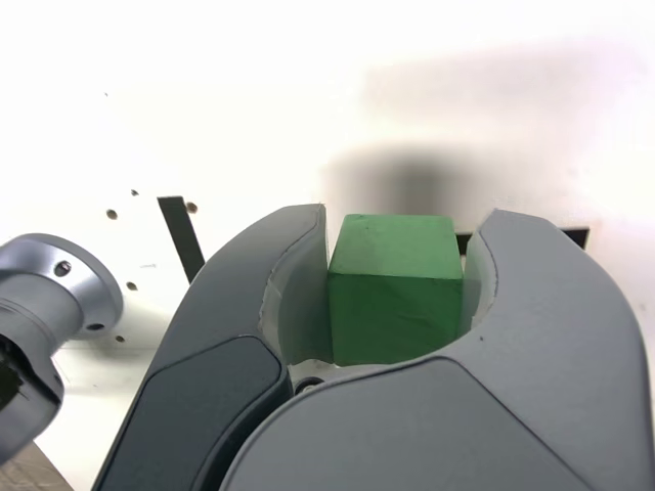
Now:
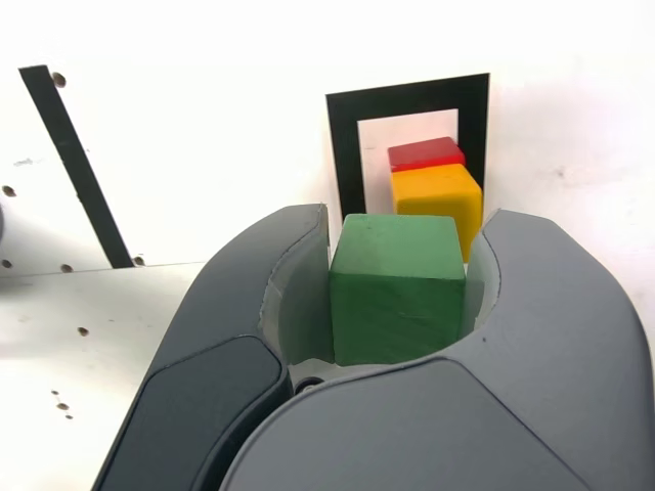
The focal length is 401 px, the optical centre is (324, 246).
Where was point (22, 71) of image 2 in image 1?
[160, 199]
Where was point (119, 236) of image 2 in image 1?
hidden
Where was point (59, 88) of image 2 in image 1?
[191, 213]
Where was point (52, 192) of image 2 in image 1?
[170, 290]
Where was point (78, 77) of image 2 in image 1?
[209, 207]
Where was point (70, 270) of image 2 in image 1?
hidden
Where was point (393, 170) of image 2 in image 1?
hidden
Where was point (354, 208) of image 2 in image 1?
hidden
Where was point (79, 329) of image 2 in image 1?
hidden
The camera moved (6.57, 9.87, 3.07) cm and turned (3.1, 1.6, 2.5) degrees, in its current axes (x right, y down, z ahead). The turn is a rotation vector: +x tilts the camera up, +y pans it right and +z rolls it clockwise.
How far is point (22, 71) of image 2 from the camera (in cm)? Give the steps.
In image 1: (160, 199)
Lens distortion: small
Corrected for the turn = (160, 199) rotated by (-3.1, -1.6, -2.5) degrees = (146, 228)
Parallax in y = 228 − 71 = 157 px
Pixels from centre = 228 − 246 = -18 px
Depth = (focal length × move down − pixels from centre × move ahead) / parallax = (401 × 9.87 − (-18) × 3.07) / 157 = (3957.87 − (-55.26)) / 157 = 4013.13 / 157 = 25.6 cm
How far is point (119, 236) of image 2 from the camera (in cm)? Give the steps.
In image 1: hidden, so can't triangulate
Depth by eye ≈ 30.6 cm
